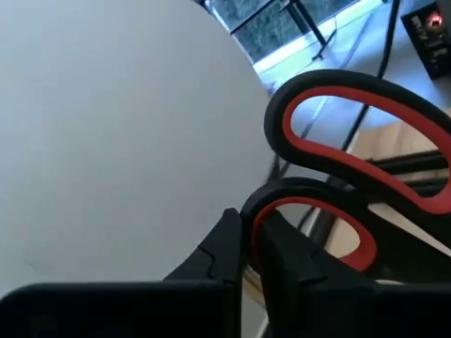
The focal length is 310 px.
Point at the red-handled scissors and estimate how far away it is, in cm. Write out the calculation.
Pixel: (449, 214)
Edges: (387, 203), (440, 110)
Apparent span = √((440 − 387)² + (203 − 110)²) = 107 px
Real span ≈ 3.2 cm
Depth = focal length × real span / apparent span = 310 × 3.2 / 107 = 9.3 cm
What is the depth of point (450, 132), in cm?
9.2
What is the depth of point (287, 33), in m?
3.48
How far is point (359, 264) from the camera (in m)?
0.11
